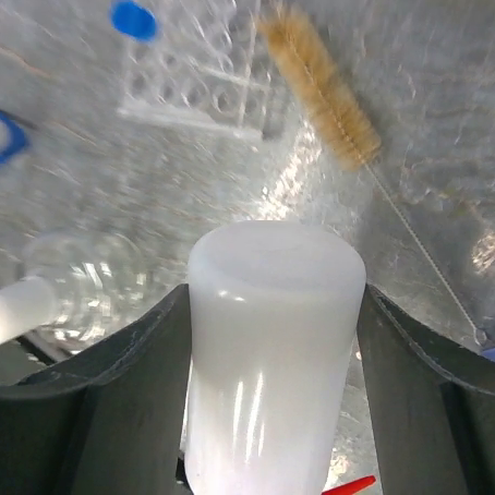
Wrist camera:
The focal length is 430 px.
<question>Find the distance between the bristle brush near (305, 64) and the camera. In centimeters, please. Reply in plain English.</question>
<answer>Seen from the camera, the bristle brush near (305, 64) lies at a depth of 21.1 centimeters.</answer>
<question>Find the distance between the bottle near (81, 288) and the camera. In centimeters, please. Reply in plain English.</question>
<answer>Seen from the camera, the bottle near (81, 288) lies at a depth of 25.0 centimeters.</answer>
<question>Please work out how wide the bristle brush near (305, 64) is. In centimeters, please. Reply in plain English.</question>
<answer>The bristle brush near (305, 64) is approximately 2.3 centimeters in width.</answer>
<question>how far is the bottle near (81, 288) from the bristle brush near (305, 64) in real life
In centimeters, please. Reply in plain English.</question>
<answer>A straight line from the bristle brush near (305, 64) to the bottle near (81, 288) would be 17.9 centimeters long.</answer>
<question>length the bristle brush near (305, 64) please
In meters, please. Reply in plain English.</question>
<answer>Judging from the image, the bristle brush near (305, 64) is about 0.088 meters long.</answer>
